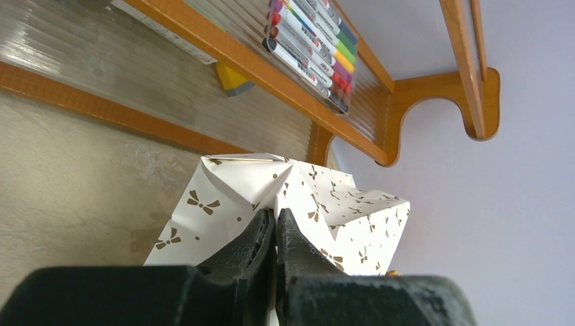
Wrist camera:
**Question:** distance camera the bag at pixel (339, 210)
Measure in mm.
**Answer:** The bag at pixel (339, 210) has a depth from the camera of 194 mm.

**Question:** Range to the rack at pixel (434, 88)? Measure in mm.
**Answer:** The rack at pixel (434, 88) is at a depth of 465 mm.

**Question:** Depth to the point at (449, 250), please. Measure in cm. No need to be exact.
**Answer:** The point at (449, 250) lies at roughly 71 cm from the camera.

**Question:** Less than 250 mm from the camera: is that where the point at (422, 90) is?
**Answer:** No

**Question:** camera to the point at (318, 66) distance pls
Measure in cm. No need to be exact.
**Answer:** The point at (318, 66) appears at a camera distance of 29 cm.

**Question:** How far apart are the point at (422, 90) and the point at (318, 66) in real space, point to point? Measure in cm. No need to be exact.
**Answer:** Measured in 3D, the distance from the point at (422, 90) to the point at (318, 66) is 26 cm.

